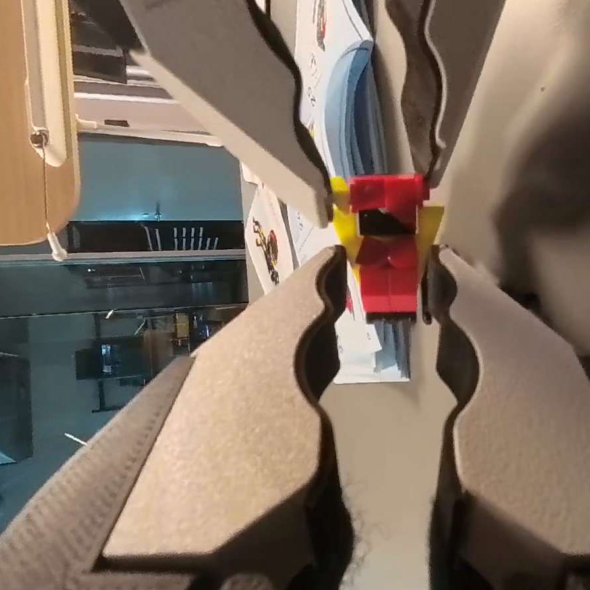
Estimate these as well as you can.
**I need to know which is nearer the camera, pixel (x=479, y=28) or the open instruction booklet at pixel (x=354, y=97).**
Pixel (x=479, y=28).

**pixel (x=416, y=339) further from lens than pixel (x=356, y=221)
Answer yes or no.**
Yes.

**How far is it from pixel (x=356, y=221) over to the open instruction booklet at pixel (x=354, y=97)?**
8.7 cm.

